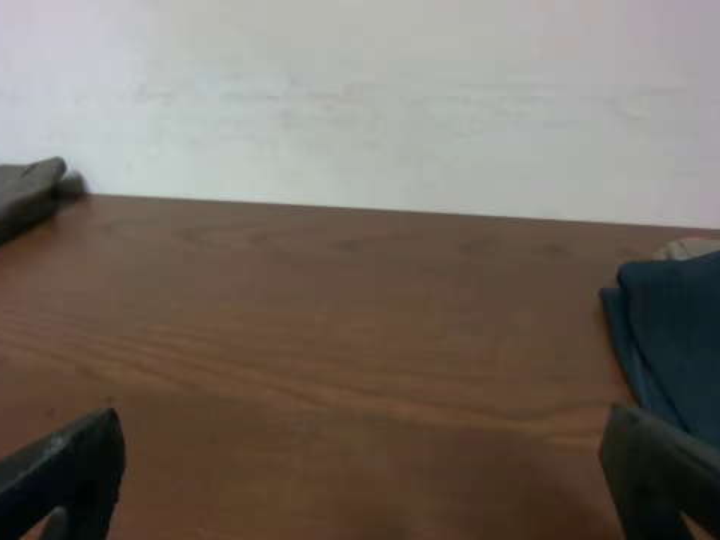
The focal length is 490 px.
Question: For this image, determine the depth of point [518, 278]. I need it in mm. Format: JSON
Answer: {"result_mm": 477}

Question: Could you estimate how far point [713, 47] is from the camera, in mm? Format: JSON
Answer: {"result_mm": 462}

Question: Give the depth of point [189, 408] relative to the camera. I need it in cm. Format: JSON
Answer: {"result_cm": 33.5}

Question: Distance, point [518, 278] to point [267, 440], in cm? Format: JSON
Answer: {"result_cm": 28.9}

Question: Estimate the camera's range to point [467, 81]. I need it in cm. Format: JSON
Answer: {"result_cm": 51.7}

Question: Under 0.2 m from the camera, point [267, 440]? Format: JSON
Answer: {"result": false}

